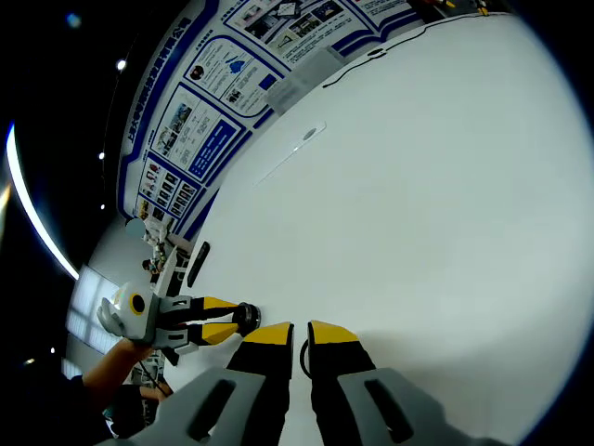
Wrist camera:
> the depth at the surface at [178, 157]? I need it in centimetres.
214.4
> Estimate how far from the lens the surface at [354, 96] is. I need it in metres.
0.368
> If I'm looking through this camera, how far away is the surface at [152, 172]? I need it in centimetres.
226.3
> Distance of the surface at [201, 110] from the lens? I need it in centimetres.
170.8
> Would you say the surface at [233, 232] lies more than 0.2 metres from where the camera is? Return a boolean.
true
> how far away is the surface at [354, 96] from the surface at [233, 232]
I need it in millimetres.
434
